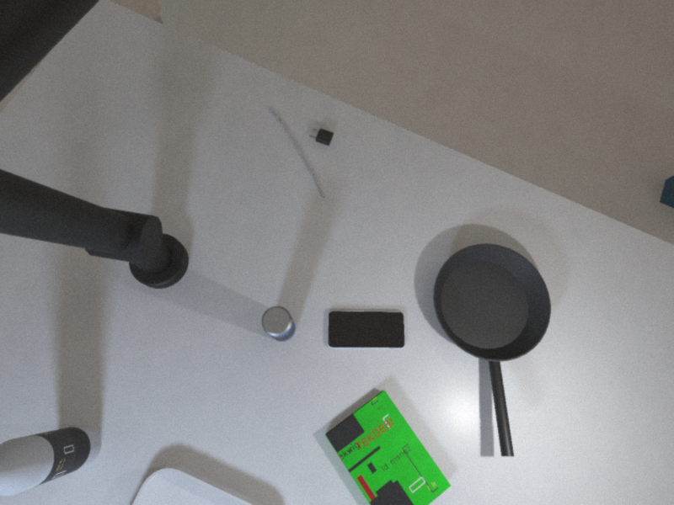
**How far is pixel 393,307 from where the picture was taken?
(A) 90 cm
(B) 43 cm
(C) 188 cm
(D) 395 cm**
(A) 90 cm

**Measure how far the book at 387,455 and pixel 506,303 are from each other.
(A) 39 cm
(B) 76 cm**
(A) 39 cm

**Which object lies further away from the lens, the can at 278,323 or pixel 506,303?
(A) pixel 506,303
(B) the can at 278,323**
(A) pixel 506,303

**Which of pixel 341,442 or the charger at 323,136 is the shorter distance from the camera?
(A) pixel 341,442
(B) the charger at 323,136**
(A) pixel 341,442

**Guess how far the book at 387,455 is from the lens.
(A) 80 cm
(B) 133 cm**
(A) 80 cm

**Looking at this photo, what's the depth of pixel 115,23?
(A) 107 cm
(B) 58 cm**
(A) 107 cm

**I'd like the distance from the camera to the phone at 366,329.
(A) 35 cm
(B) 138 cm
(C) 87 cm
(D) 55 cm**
(C) 87 cm

